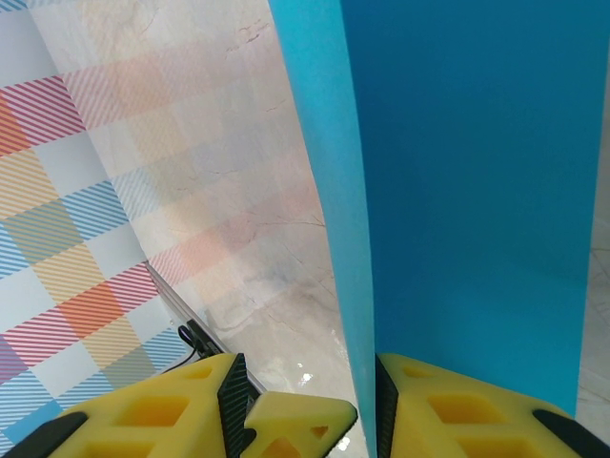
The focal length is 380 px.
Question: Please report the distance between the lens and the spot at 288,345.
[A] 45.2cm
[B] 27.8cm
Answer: B

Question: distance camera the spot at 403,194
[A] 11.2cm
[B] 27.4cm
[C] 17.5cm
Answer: A

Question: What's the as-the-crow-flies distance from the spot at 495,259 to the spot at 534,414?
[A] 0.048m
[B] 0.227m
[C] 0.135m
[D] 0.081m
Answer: A

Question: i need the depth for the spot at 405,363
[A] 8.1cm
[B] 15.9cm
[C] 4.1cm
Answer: A

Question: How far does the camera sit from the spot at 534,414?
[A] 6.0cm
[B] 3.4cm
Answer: A

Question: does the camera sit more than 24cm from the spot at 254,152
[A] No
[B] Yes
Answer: A

